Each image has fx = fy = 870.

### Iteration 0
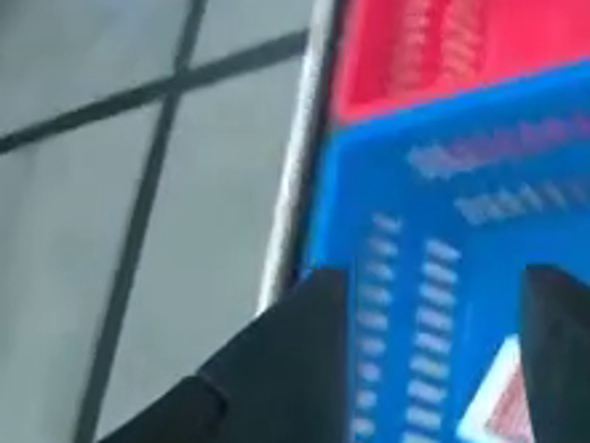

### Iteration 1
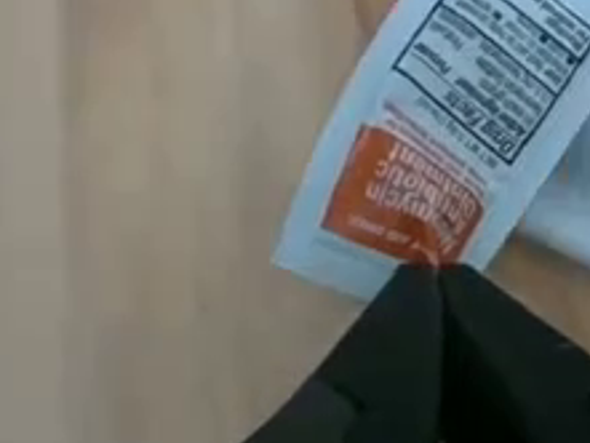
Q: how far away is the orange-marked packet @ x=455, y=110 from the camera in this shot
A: 0.11 m
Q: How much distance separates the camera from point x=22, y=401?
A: 0.13 m
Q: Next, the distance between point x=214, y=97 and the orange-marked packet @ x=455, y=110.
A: 0.05 m
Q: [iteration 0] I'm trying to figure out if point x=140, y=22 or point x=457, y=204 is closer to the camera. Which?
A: Point x=457, y=204
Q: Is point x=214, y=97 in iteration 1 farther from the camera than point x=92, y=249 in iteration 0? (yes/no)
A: No
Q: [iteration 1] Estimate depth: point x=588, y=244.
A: 0.13 m
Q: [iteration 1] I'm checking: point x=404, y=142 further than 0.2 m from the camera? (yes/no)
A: No
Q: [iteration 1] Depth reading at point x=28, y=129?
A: 0.15 m
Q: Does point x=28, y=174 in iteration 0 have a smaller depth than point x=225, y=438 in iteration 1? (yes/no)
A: No
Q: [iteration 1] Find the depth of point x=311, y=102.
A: 0.15 m
